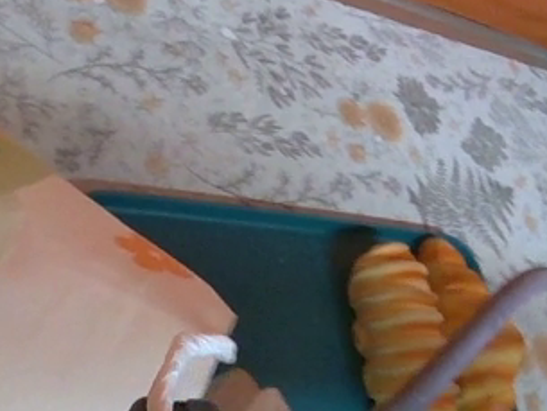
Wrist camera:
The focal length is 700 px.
Q: delta depth the surface at (67, 119) vs the surface at (42, 392)?
A: About 17.7 cm
Q: Camera distance of the surface at (228, 85)?
A: About 53.6 cm
Q: What's the depth to the surface at (54, 322)?
A: About 27.1 cm
Q: distance from camera to the surface at (158, 29)?
A: About 51.2 cm
Q: The surface at (106, 6) — depth?
A: About 48.8 cm
Q: how far away is the surface at (268, 171) from the camera in this shot
A: About 53.0 cm
